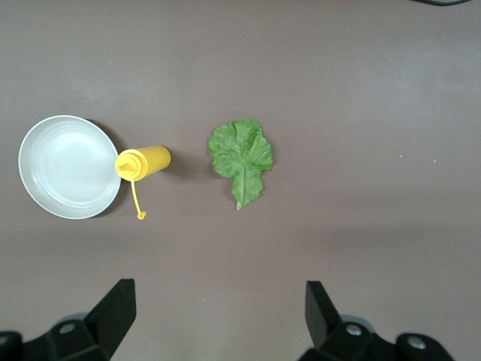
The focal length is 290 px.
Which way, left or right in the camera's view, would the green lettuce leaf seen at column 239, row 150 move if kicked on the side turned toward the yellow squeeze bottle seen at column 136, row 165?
right
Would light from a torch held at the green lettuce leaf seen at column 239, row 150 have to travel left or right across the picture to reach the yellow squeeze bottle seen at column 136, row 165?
left
